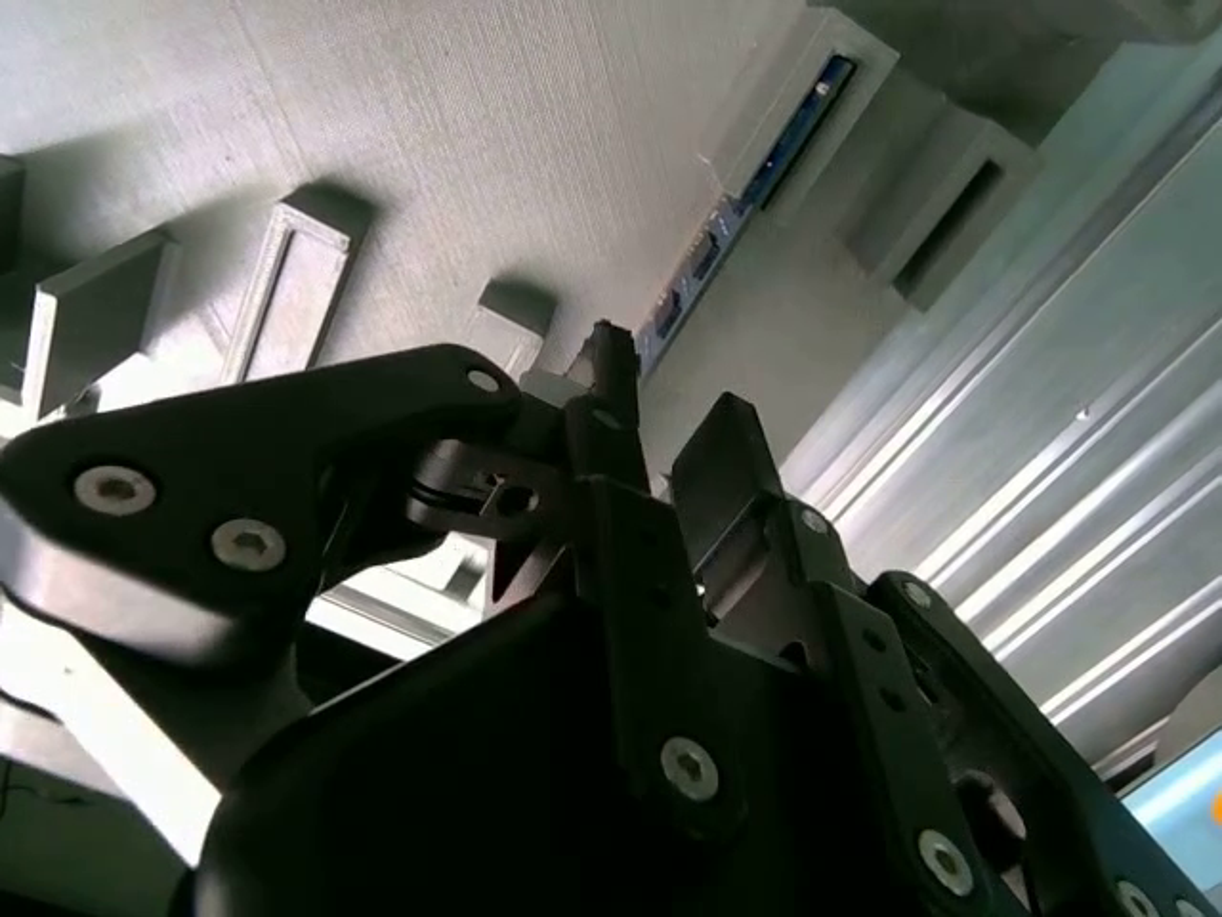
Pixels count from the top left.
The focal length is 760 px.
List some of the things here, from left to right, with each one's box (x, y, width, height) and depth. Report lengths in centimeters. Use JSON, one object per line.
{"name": "gray rectangular block", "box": [21, 231, 151, 189], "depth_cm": 16.0}
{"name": "gray rectangular block", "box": [221, 185, 151, 199], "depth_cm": 16.5}
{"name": "blue circuit board", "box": [636, 55, 221, 321], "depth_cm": 15.3}
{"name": "gray plastic slot holder", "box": [701, 6, 198, 214], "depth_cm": 13.9}
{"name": "gray rectangular block", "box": [846, 103, 193, 206], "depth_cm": 14.1}

